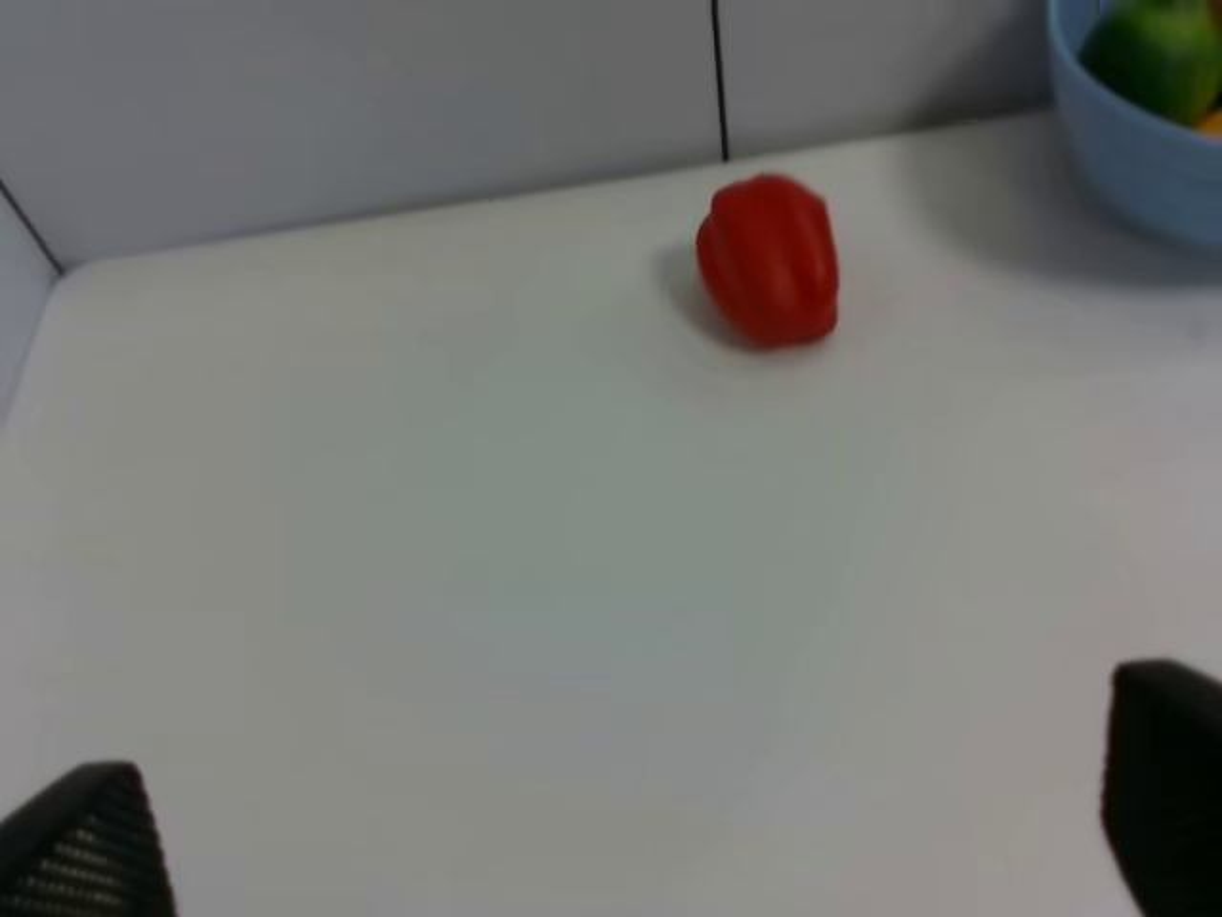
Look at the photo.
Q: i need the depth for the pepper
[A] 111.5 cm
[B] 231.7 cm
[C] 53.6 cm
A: C
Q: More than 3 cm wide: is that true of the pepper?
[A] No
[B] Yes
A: B
